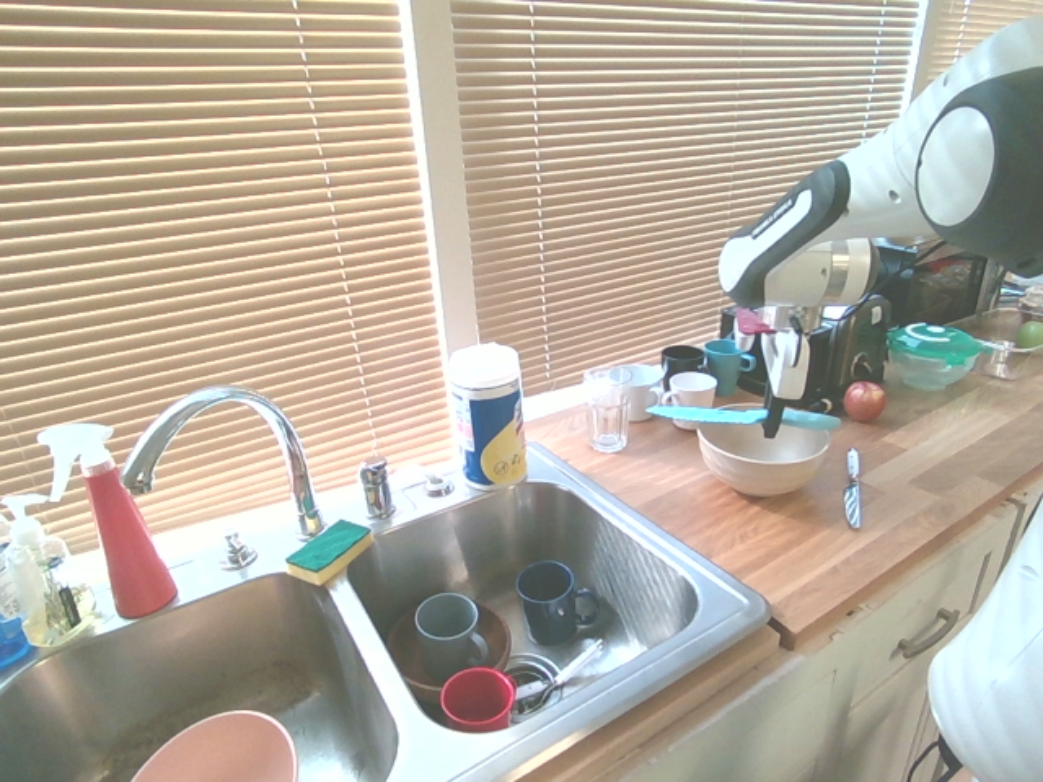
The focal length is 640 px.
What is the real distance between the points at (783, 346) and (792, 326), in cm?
3.3
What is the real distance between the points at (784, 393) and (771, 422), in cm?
11.7
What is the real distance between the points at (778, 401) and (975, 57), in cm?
54.2
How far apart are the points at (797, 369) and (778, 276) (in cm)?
15.2
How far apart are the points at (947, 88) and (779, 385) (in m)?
0.431
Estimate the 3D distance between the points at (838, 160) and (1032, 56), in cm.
17.7
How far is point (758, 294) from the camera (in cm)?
75.5
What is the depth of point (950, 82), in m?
0.467
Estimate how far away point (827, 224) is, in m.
0.607
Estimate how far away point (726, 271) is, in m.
0.772
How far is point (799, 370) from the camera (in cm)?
83.1
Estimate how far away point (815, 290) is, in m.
0.751
